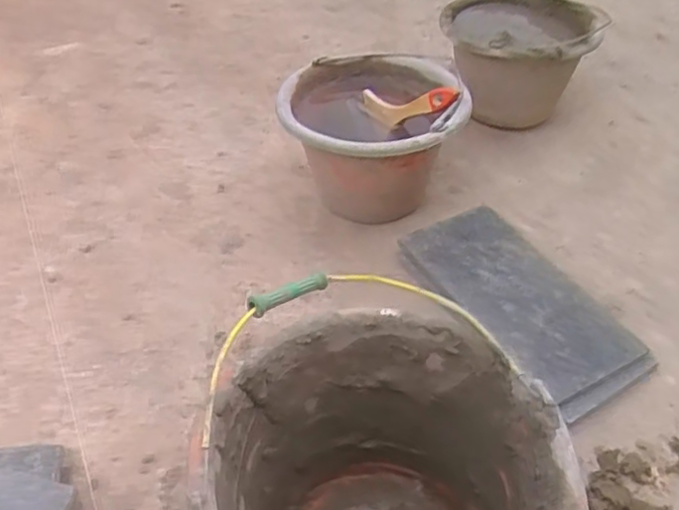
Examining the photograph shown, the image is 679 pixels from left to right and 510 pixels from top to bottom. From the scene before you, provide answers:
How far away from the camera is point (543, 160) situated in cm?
107.6

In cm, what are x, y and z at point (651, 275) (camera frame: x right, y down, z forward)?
(41.5, 2.8, 89.1)

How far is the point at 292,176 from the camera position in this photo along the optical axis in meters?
1.035

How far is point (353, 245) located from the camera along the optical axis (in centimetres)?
92.3

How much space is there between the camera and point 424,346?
1.902 feet

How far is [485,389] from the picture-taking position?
0.555m

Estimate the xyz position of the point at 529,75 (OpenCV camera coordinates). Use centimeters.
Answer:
(28.8, -27.2, 101.8)

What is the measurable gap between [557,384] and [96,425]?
498 millimetres

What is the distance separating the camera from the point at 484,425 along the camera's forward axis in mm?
569

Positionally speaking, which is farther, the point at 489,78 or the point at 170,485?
the point at 489,78

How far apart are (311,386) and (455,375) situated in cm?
12.7

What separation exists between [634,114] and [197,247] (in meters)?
0.793

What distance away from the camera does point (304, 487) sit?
64.2 centimetres

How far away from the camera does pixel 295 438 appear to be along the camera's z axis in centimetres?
61.7

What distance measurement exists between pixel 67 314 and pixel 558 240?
0.661 m

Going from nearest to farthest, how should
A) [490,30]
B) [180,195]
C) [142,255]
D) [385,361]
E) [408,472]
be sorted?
[385,361] → [408,472] → [142,255] → [180,195] → [490,30]

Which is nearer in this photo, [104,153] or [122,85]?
[104,153]

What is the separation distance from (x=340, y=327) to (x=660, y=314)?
483 mm

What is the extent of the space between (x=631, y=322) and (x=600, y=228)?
0.563 ft

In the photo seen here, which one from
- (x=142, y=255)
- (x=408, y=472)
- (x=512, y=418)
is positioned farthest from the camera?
(x=142, y=255)

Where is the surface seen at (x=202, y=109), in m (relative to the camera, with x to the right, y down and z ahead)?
(-0.242, -0.255, 1.183)

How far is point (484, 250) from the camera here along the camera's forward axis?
2.898 ft

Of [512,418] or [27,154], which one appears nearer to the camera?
[512,418]
